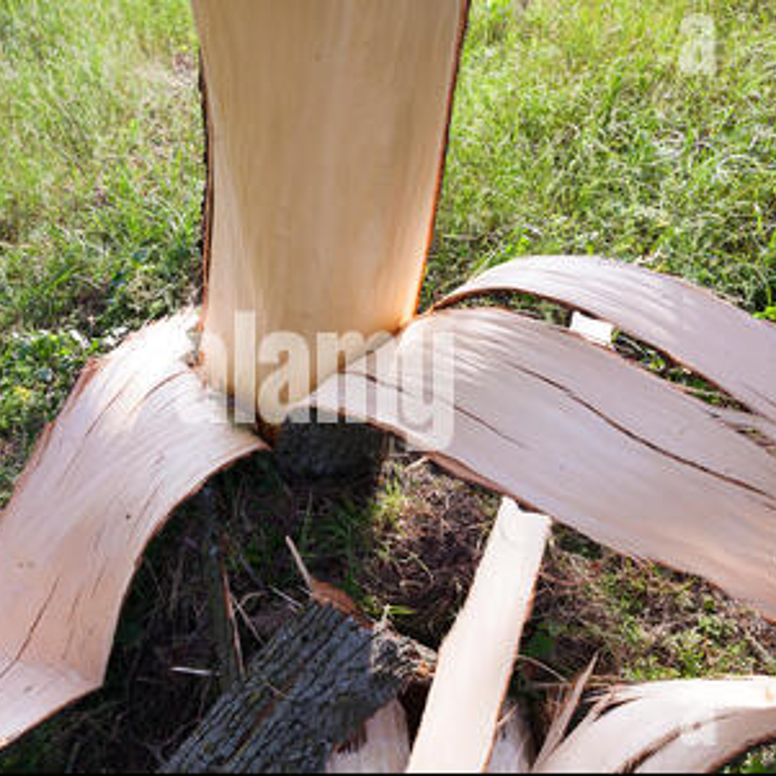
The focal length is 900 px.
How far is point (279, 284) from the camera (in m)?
1.09
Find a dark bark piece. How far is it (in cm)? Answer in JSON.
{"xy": [302, 697], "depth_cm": 104.9}
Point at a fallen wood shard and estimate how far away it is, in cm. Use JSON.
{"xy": [52, 563], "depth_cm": 113.0}
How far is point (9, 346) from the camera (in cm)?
157.6
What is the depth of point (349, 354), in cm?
117.3
